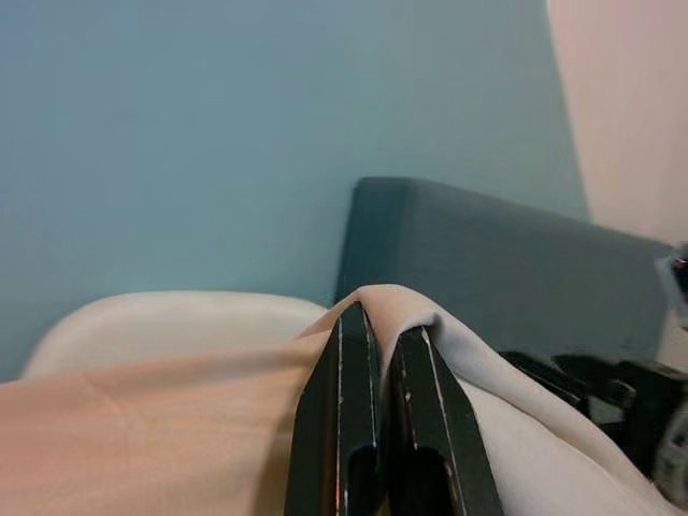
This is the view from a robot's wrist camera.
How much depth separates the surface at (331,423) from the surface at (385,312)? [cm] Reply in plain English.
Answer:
It's 2.6 centimetres deeper.
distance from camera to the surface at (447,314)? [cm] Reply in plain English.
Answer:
Roughly 9.9 centimetres from the viewpoint.
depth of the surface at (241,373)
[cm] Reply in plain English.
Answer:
10.3 centimetres.
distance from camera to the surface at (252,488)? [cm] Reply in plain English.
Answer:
8.6 centimetres, roughly.
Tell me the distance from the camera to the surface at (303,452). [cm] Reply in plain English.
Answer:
Close to 6.9 centimetres.
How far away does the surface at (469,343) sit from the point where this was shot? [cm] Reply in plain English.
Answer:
10.2 centimetres, roughly.
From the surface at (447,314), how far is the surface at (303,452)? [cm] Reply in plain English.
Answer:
Approximately 4.6 centimetres.
